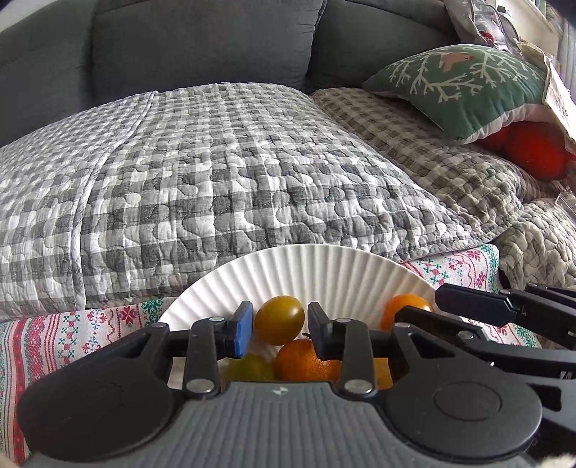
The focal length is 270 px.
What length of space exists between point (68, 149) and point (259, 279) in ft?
1.121

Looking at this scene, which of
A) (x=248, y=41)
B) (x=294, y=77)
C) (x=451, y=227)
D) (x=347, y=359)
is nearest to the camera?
(x=347, y=359)

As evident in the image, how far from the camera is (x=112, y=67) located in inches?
17.35

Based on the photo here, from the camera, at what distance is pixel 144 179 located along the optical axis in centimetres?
21.9

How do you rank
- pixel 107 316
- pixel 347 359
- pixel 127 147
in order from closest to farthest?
pixel 347 359
pixel 107 316
pixel 127 147

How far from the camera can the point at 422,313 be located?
0.396ft

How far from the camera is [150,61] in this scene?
45.1 cm

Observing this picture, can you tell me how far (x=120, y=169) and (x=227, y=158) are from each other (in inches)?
4.42

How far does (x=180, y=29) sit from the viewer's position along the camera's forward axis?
16.72 inches

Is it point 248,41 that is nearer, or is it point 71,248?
point 71,248

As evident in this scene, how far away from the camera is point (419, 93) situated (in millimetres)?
348

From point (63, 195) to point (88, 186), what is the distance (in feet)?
0.093

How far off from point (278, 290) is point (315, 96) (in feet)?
1.851

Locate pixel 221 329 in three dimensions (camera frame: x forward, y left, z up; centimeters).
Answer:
(10.4, 2.4, -3.4)

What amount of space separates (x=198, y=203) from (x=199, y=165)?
5.0 cm

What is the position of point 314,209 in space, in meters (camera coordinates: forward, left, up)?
(0.218, -0.028, 0.030)

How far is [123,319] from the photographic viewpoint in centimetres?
17.4

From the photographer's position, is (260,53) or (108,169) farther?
(260,53)

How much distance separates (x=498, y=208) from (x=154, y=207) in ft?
1.171

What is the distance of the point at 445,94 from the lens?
0.300 meters

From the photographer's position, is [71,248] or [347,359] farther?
[71,248]

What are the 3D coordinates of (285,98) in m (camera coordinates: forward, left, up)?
(0.471, -0.010, 0.291)

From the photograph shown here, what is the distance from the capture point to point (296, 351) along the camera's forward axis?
5.53 inches
